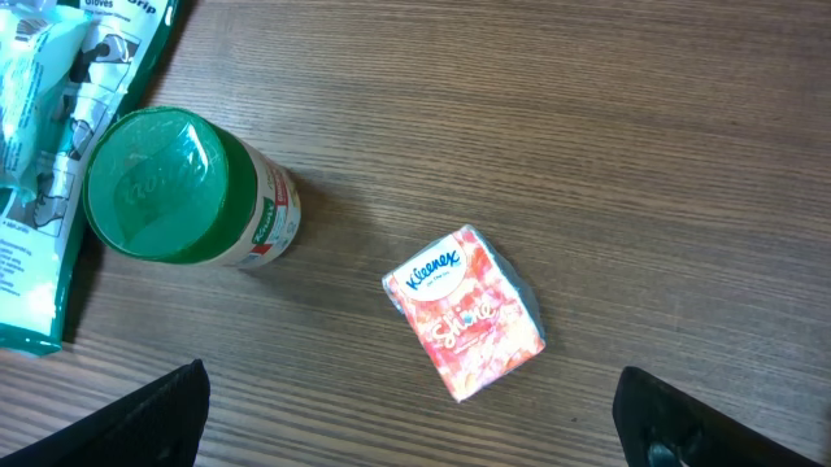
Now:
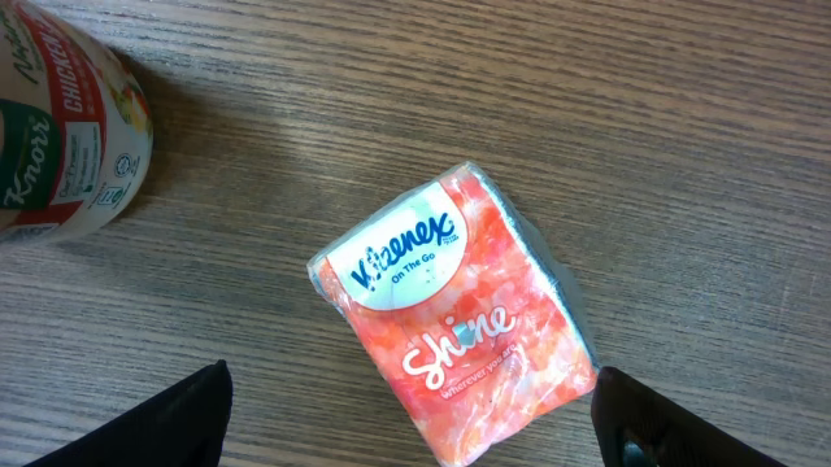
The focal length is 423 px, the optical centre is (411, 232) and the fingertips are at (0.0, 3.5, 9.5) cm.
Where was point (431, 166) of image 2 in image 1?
[451, 229]
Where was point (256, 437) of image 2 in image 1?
[344, 391]
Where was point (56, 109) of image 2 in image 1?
[275, 200]
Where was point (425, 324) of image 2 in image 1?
[444, 310]
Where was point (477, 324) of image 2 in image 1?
[473, 312]
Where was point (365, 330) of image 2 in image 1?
[412, 312]
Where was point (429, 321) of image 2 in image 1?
[446, 308]
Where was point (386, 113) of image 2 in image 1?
[426, 200]
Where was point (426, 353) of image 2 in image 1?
[445, 327]
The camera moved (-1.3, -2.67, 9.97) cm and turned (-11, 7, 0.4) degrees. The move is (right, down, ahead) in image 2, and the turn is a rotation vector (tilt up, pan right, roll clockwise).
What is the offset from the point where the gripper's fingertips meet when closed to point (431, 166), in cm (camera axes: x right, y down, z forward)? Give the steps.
Same point in image 1: (451, 229)
Lens distortion: small
With the camera's turn undone = (451, 229) rotated by (11, -7, -0.4) degrees = (399, 147)
Shift in x = 399 − 431 = -32 px
Pixels from centre = 399 − 411 = -12 px
Depth = (focal length × move right − pixels from centre × move ahead) / shift = (423 × (-1.3) − (-12) × 9.97) / (-32) = (-549.9 − (-119.64)) / (-32) = -430.26 / (-32) = 13.4 cm
Right of the camera = (x − centre x) × depth / focal length = (431 − 411) × 13.4 / 423 = 0.6 cm
Down from the camera = (y − centre y) × depth / focal length = (166 − 232) × 13.4 / 423 = -2.1 cm
Offset = (right, down, depth) − fingertips = (0.6, -2.1, 13.4) − (0.0, 3.5, 9.5) = (0.6, -5.6, 3.9) cm
Between the fingers? no
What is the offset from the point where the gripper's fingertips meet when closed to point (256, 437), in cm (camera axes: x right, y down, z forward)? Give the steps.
Same point in image 1: (344, 391)
Lens distortion: small
With the camera's turn undone = (344, 391) rotated by (11, -7, -0.4) degrees = (295, 307)
Shift in y = 307 − 437 = -130 px
Pixels from centre = 307 − 232 = 75 px
Depth = (focal length × move down − pixels from centre × move ahead) / shift = (423 × (-2.67) − 75 × 9.97) / (-130) = (-1129.41 − 747.75) / (-130) = -1877.16 / (-130) = 14.4 cm
Right of the camera = (x − centre x) × depth / focal length = (256 − 411) × 14.4 / 423 = -5.3 cm
Down from the camera = (y − centre y) × depth / focal length = (437 − 232) × 14.4 / 423 = 7.0 cm
Offset = (right, down, depth) − fingertips = (-5.3, 7.0, 14.4) − (0.0, 3.5, 9.5) = (-5.3, 3.5, 4.9) cm
Between the fingers? no
